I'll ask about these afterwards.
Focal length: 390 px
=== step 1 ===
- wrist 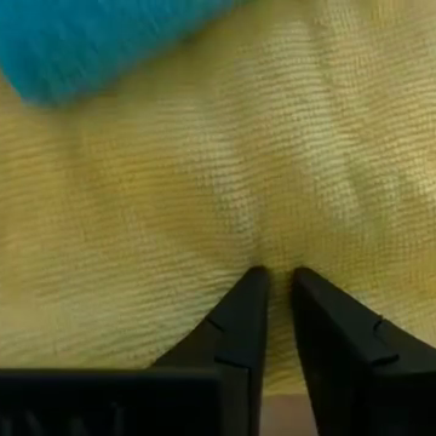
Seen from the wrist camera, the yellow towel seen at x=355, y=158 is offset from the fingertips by 0.8 inches to the right.
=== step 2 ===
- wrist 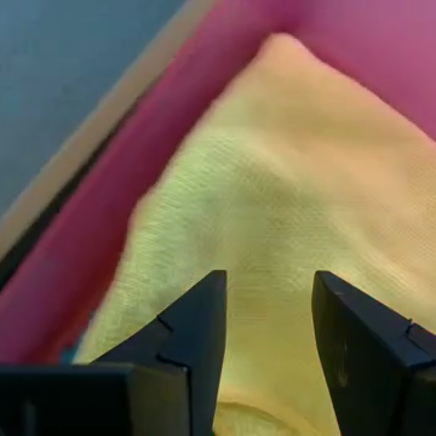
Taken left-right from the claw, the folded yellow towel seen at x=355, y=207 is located 1.2 inches to the right.
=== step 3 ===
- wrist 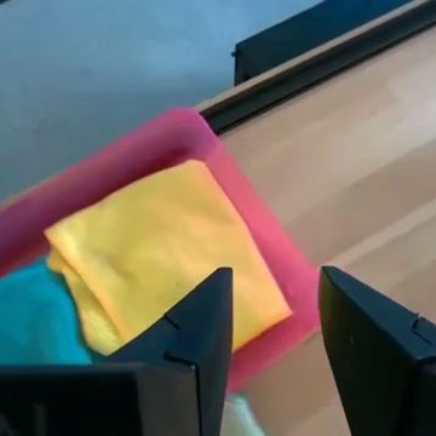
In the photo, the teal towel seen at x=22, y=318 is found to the left of the gripper.
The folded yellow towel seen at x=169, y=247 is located 8.0 inches from the end effector's fingertips.
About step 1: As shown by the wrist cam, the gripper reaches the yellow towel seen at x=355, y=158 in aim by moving up.
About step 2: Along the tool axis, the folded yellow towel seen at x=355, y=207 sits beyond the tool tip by 1.4 inches.
